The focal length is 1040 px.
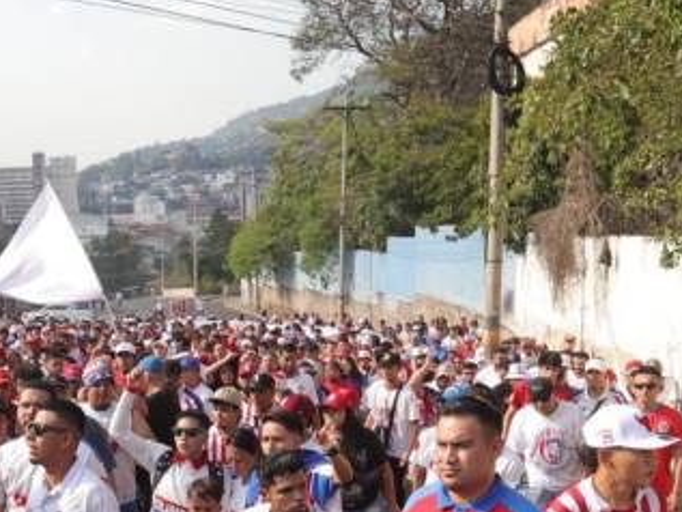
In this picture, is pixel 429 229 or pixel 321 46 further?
pixel 321 46

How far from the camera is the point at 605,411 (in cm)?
426

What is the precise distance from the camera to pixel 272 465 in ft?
14.9

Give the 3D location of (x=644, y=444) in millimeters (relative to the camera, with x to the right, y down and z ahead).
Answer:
(1069, 710, 4126)

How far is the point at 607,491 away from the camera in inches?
167

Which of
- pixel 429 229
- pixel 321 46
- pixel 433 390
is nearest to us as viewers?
pixel 433 390

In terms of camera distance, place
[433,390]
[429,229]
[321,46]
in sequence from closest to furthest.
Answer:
1. [433,390]
2. [429,229]
3. [321,46]

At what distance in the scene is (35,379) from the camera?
584 cm

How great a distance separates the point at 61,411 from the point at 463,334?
16.8m

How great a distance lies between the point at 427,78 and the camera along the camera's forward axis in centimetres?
4034

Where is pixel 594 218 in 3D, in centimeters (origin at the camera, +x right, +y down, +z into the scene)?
(393, -50, 1872)

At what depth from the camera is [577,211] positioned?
19.2m

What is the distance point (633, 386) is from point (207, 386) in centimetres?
413

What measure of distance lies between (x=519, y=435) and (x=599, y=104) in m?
2.82

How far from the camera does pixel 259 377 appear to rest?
333 inches

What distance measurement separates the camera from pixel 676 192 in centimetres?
899

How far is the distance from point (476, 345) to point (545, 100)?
7950 millimetres

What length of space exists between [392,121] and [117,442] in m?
32.2

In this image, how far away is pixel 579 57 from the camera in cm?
887

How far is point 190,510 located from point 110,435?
190cm

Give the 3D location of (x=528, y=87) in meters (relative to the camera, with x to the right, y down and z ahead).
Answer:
(1.66, -1.55, 10.96)

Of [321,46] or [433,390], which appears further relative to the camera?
[321,46]
